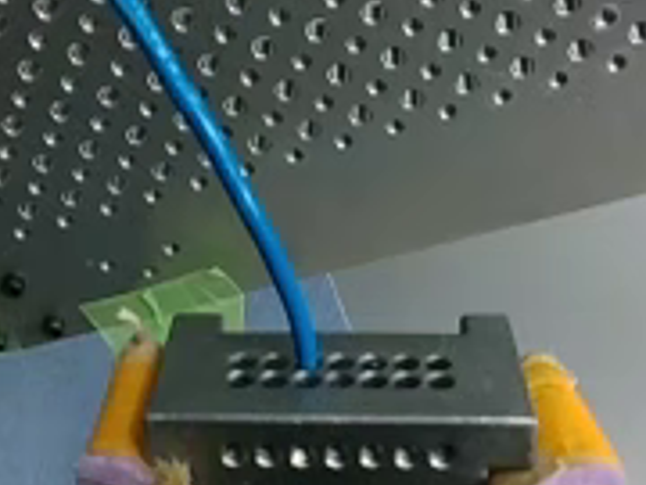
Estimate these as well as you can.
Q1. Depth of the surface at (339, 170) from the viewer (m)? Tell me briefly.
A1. The estimated depth of the surface at (339, 170) from the camera is 0.410 m.

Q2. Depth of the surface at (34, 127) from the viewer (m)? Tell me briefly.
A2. The estimated depth of the surface at (34, 127) from the camera is 0.396 m.

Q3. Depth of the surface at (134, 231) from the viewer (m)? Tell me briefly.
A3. The estimated depth of the surface at (134, 231) from the camera is 0.438 m.

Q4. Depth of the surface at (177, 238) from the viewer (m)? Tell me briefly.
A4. The estimated depth of the surface at (177, 238) from the camera is 0.441 m.

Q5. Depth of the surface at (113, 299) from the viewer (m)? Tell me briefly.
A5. The estimated depth of the surface at (113, 299) from the camera is 0.471 m.

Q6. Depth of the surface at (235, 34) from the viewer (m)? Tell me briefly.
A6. The estimated depth of the surface at (235, 34) from the camera is 0.366 m.

